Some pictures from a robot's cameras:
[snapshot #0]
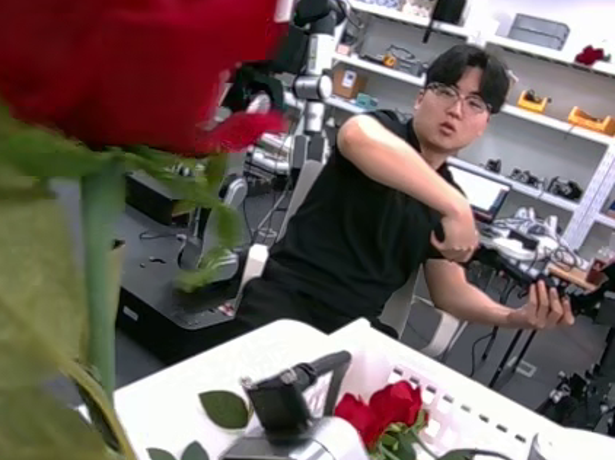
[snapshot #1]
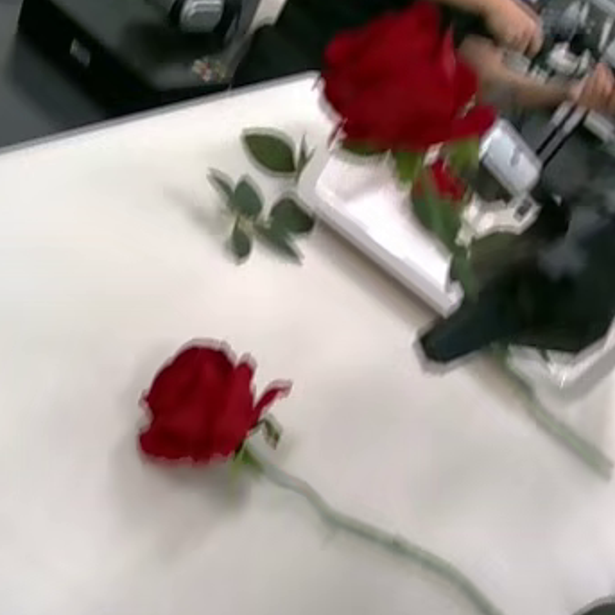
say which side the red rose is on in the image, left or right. left
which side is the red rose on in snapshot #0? right
